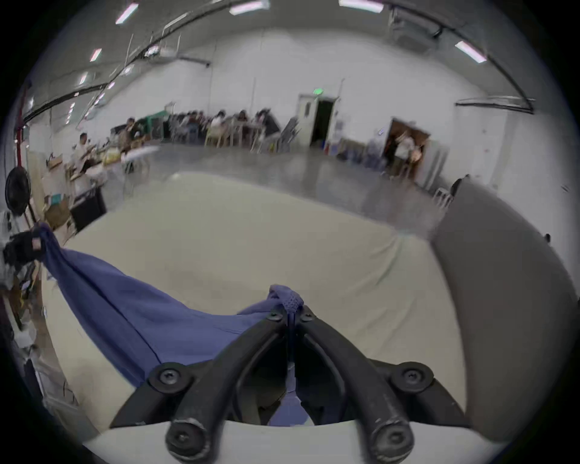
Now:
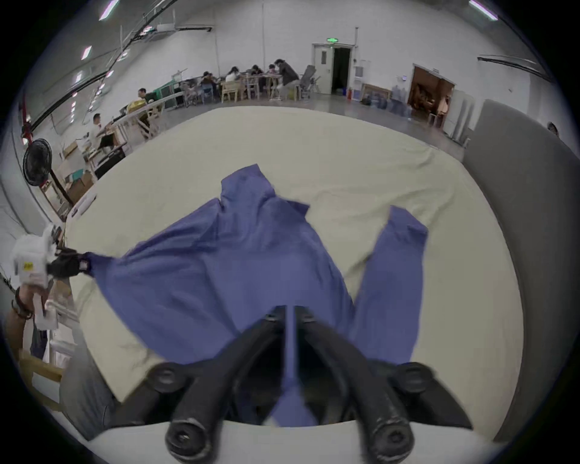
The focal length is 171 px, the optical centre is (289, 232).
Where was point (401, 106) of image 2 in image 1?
[375, 160]
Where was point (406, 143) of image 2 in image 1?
[373, 238]
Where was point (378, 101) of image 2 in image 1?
[354, 155]
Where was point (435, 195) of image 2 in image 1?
[387, 319]
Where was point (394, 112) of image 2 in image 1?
[368, 166]
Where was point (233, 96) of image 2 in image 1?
[216, 141]
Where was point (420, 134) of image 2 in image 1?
[392, 190]
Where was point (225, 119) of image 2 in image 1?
[196, 197]
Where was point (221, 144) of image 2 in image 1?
[186, 249]
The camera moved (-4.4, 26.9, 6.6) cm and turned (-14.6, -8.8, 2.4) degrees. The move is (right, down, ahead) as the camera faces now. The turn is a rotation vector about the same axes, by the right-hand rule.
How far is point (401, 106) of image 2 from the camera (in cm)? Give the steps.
Same point in image 1: (375, 160)
Lens distortion: too large to triangulate
Depth by eye ≈ 358.7 cm
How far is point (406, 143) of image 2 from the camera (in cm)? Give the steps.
Same point in image 1: (373, 238)
Lens distortion: too large to triangulate
Depth by eye ≈ 67.9 cm
